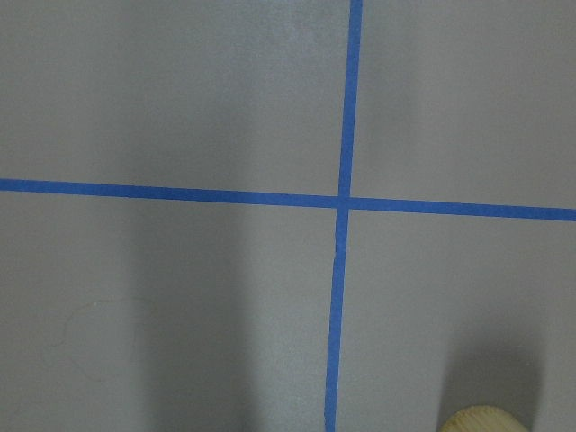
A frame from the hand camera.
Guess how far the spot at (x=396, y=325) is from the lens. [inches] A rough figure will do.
14 inches
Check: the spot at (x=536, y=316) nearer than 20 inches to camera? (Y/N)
Y
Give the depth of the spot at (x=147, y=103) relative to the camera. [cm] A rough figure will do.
34 centimetres
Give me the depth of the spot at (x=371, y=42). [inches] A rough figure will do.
13 inches
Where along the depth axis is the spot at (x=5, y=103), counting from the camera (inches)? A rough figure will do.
13 inches
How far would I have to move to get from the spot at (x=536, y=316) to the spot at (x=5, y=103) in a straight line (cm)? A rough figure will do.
47 centimetres
